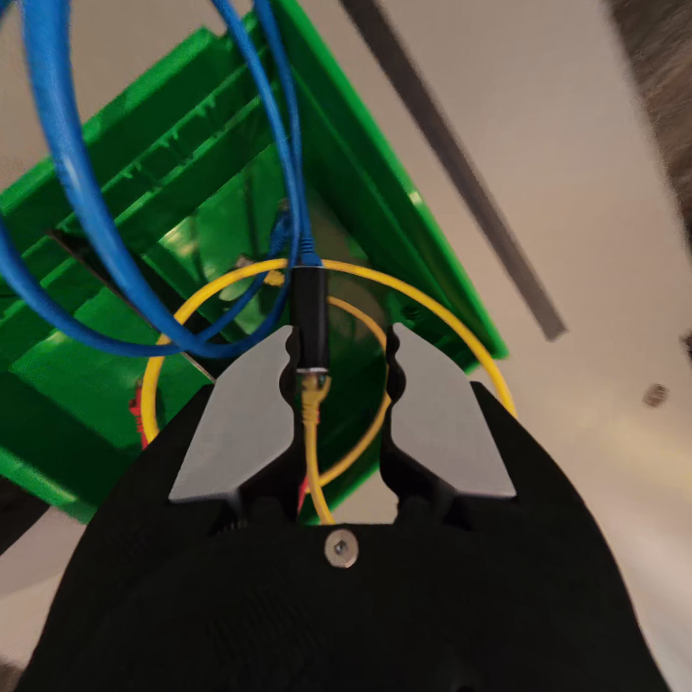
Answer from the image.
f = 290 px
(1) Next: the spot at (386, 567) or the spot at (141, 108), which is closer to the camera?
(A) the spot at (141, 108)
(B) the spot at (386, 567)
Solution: B
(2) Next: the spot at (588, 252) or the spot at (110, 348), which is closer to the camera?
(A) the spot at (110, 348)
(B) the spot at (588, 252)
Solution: A
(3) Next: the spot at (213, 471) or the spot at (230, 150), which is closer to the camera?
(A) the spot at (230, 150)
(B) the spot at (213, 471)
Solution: B
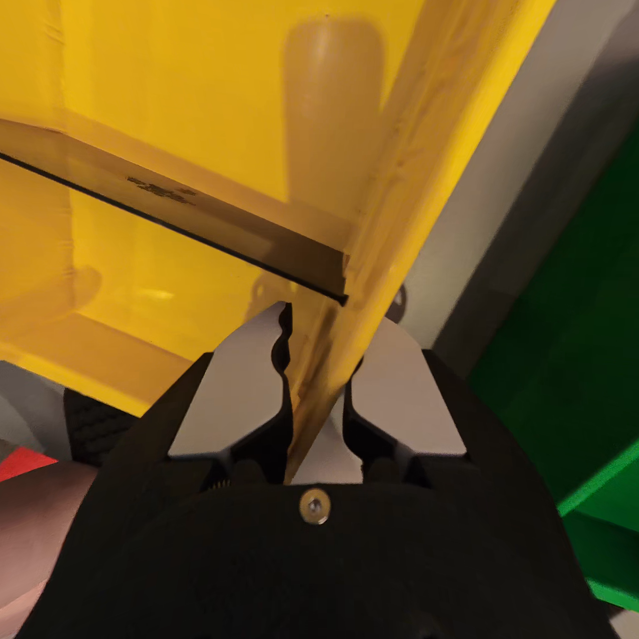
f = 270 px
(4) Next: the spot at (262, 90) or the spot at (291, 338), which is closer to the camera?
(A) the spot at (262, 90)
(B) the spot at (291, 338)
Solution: A
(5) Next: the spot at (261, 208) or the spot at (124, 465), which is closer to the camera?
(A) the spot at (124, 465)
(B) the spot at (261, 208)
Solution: A
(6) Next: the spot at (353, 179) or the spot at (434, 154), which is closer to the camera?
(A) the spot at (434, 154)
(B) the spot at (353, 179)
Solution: A
